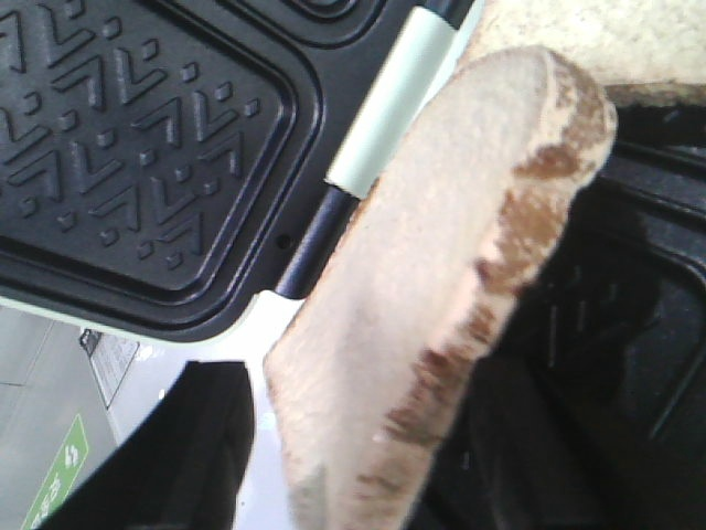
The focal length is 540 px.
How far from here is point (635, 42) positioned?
0.15 meters

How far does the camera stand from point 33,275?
0.617ft

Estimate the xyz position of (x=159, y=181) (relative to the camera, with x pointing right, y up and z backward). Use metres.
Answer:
(-0.068, 0.025, -0.195)

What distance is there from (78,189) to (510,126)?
0.466ft

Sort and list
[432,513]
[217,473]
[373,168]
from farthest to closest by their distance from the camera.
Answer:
[373,168] → [432,513] → [217,473]

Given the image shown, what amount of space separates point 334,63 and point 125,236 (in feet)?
0.33

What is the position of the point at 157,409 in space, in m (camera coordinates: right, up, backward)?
(-0.033, -0.027, -0.094)

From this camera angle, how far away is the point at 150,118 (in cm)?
18.8

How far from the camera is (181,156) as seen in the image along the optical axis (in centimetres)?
19.6

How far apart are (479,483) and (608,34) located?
0.445ft

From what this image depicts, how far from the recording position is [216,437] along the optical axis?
86mm

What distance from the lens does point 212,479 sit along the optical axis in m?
0.08

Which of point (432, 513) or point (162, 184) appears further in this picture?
point (162, 184)

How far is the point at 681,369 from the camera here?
12.7 centimetres

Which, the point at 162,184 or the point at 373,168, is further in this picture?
the point at 373,168

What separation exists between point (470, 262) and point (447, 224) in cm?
1.4

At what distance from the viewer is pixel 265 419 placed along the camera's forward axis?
309 mm

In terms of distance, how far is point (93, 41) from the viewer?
17.7cm

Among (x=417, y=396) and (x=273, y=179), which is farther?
(x=273, y=179)

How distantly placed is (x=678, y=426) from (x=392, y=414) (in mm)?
64

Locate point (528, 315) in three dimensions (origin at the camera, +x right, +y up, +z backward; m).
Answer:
(0.053, -0.019, -0.162)

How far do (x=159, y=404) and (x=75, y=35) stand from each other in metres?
0.14

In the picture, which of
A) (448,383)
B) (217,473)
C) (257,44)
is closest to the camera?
(217,473)
